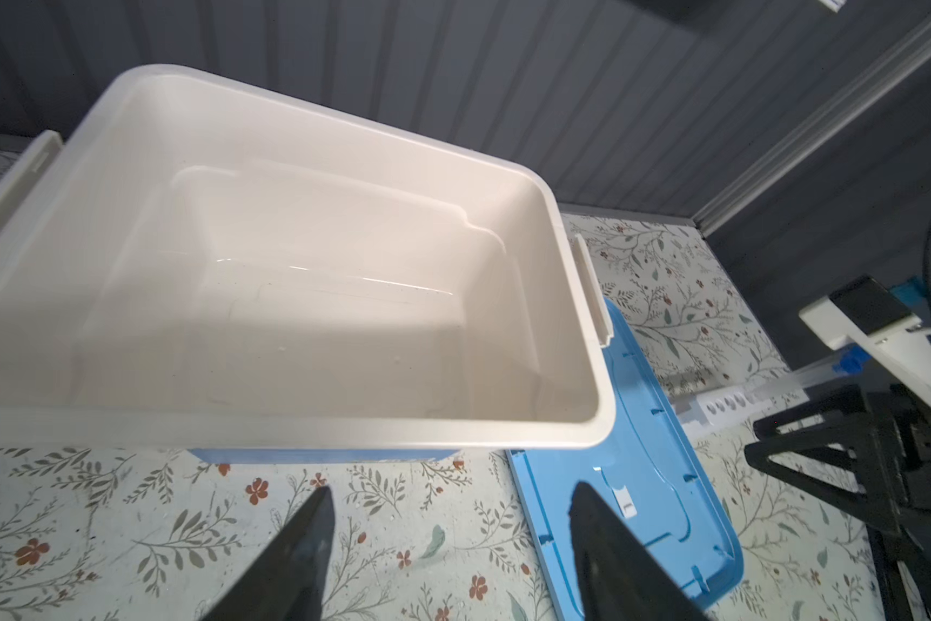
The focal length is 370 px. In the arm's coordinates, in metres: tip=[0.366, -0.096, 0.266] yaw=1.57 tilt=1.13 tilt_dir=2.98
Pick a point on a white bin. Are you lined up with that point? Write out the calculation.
White bin: pixel (325, 427)
Going straight down, the gripper lands at: (344, 562)
Offset right in the picture: about -0.034 m
Offset up in the picture: about 0.042 m
Picture right, in the arm's axes = (cos(yaw), sin(yaw)) = (cos(1.57), sin(1.57)) = (0.001, 1.000)
Picture up, in the arm's axes = (-sin(yaw), cos(yaw)) = (-1.000, 0.001)
Move = offset right * picture right + offset up * picture up = -0.034 * (0.001, 1.000) + 0.042 * (-1.000, 0.001) = (-0.042, -0.034) m
Target = tip + move = (0.366, -0.096) + (-0.042, -0.034) = (0.324, -0.130) m
Distance to move = sqrt((-0.042)^2 + (-0.034)^2) = 0.054 m
Lined up (within 0.02 m)? 0.054 >= 0.02, so no
